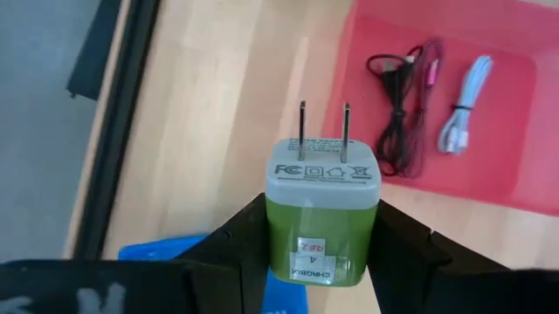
In the depth comparison of the spot at pixel column 298, row 98 and the spot at pixel column 25, row 153, the closer one is the spot at pixel column 298, row 98.
Of the spot at pixel column 4, row 89 and the spot at pixel column 227, row 212, the more remote from the camera is the spot at pixel column 4, row 89.
In this image, the spot at pixel column 29, row 143 is behind the spot at pixel column 120, row 63 by roughly 69 centimetres.
Measured in 3D, the distance from the spot at pixel column 227, row 212 to the spot at pixel column 120, row 63 is 18 centimetres.
The camera is separated from the spot at pixel column 521, row 237 by 32 centimetres.
The distance separating the spot at pixel column 4, row 89 and the spot at pixel column 521, row 237 is roughly 142 centimetres.
